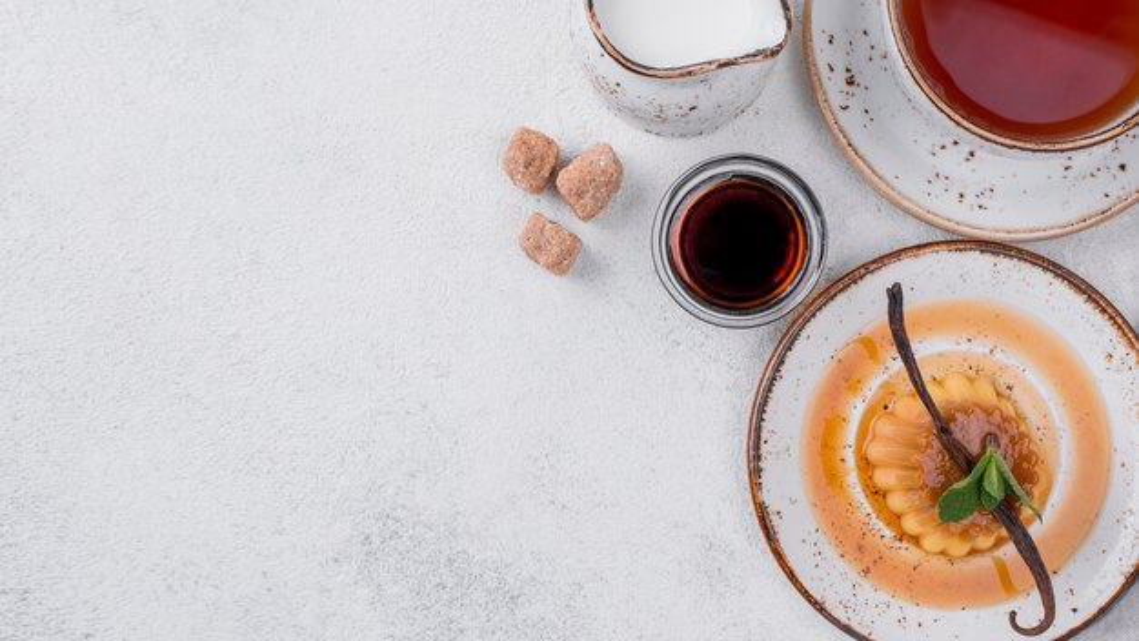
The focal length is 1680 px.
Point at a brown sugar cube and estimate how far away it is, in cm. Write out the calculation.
Position in the image: (590, 181)
Edges: (574, 212), (612, 148)
Span in pixels = sqrt((612 - 574)^2 + (212 - 148)^2) = 74 px
True span ≈ 2.5 cm
Distance from the camera = focal length * true span / span in pixels = 1680 * 2.5 / 74 = 56.8 cm
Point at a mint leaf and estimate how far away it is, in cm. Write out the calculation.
Position in the image: (1016, 487)
Edges: (994, 457), (1043, 521)
Span in pixels = sqrt((1043 - 994)^2 + (521 - 457)^2) = 81 px
True span ≈ 2.6 cm
Distance from the camera = focal length * true span / span in pixels = 1680 * 2.6 / 81 = 53.9 cm
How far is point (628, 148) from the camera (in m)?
0.573
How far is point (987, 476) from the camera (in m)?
0.538
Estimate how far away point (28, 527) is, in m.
0.591
